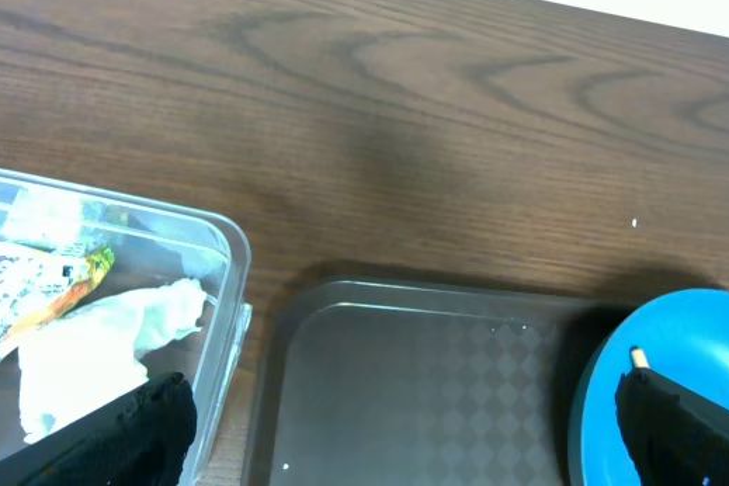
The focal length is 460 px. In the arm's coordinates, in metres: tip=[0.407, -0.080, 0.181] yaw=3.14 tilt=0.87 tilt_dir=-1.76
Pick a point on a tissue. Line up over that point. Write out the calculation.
Tissue: pixel (90, 353)
Spot straight below the gripper: (331, 412)
Gap right in the image ≈ -0.124 m
Gap up in the image ≈ 0.025 m
Image right, in the arm's axes = (cos(yaw), sin(yaw)) = (cos(3.14), sin(3.14)) = (-1.000, 0.002)
Image up, in the arm's axes = (-sin(yaw), cos(yaw)) = (-0.002, -1.000)
Move = gap right × image right + gap up × image up = -0.124 × (-1.000, 0.002) + 0.025 × (-0.002, -1.000) = (0.124, -0.025) m
New position = tip + move = (0.407, -0.080) + (0.124, -0.025) = (0.531, -0.105) m
Length of the move = √(0.124² + (-0.025)²) = 0.126 m
Lined up already (within 0.02 m)? 0.126 ≥ 0.02, so no
